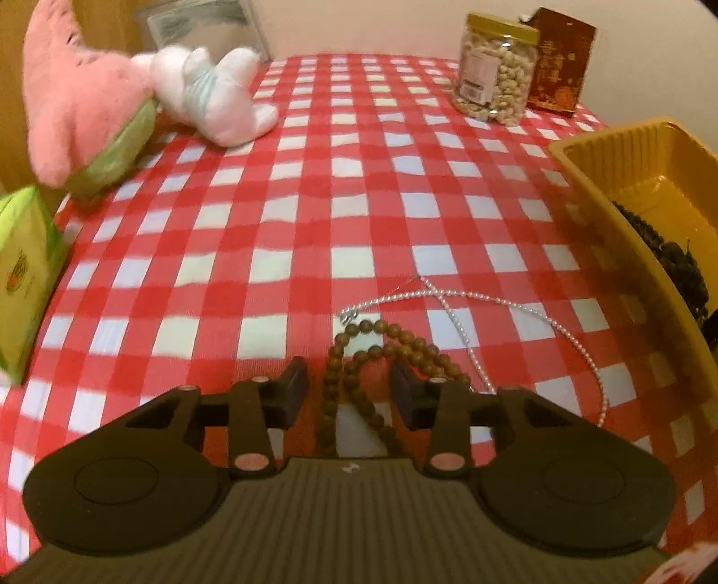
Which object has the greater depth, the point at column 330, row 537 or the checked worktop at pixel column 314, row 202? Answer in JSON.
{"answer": "checked worktop at pixel column 314, row 202"}
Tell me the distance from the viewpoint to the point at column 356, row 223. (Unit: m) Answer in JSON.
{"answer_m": 0.237}
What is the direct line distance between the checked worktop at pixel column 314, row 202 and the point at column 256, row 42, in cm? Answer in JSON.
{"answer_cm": 44.2}
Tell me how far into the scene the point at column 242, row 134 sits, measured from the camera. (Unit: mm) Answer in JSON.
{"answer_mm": 294}
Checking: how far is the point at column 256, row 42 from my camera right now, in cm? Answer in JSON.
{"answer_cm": 46.0}
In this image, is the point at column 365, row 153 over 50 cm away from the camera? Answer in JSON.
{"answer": false}
